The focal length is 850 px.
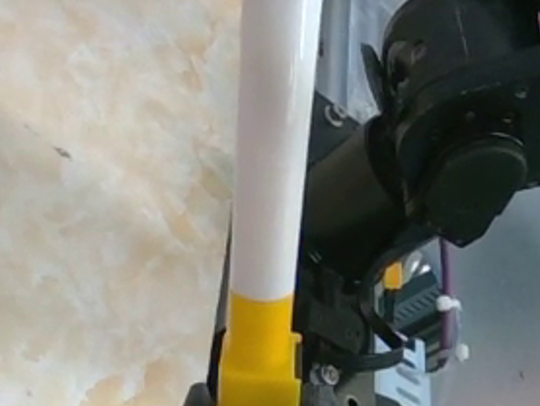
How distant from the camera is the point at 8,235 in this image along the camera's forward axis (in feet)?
0.999

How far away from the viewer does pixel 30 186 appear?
32.3 cm

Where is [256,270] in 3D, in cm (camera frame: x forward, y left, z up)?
(11.3, 0.2, -0.9)

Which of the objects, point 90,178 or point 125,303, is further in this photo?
point 90,178

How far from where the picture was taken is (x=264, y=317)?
0.380 feet

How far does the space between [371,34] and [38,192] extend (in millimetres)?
328

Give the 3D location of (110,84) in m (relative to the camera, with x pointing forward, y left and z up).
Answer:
(0.386, 0.072, 0.052)

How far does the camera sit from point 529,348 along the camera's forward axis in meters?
0.524

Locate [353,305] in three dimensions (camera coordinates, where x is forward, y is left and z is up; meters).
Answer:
(0.399, -0.040, -0.049)

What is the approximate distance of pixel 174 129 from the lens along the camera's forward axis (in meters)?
0.401

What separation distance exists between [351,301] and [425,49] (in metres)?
0.128

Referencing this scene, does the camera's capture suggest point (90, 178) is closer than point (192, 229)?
Yes

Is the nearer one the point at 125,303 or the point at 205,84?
the point at 125,303

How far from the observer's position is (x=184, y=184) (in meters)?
0.385

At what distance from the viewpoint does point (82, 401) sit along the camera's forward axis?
29.0 cm

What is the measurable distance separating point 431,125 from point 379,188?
5.2 cm

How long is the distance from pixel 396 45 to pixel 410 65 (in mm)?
19

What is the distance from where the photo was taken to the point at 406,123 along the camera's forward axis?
0.326 meters

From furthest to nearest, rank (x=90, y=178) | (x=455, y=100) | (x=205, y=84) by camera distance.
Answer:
(x=205, y=84)
(x=90, y=178)
(x=455, y=100)

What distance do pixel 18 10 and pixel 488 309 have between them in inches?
12.46

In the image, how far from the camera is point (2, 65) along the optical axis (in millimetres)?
346

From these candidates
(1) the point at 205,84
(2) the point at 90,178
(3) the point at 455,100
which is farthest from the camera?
(1) the point at 205,84

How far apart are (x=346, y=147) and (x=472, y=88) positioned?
0.276 feet
